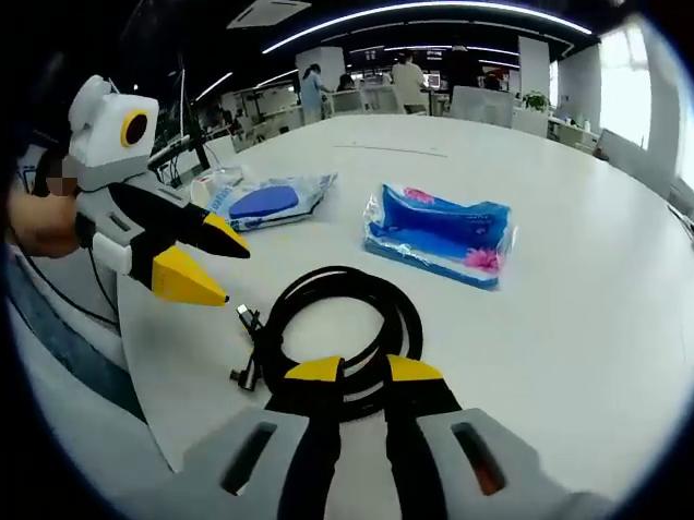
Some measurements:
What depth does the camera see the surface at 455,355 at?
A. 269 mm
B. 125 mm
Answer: B. 125 mm
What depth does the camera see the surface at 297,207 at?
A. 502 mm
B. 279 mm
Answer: B. 279 mm
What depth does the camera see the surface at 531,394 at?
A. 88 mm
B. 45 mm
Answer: A. 88 mm
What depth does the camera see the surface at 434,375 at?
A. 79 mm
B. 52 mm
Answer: A. 79 mm
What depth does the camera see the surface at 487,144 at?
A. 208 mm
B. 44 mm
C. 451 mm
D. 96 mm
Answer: C. 451 mm
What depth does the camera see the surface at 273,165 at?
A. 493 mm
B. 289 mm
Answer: A. 493 mm
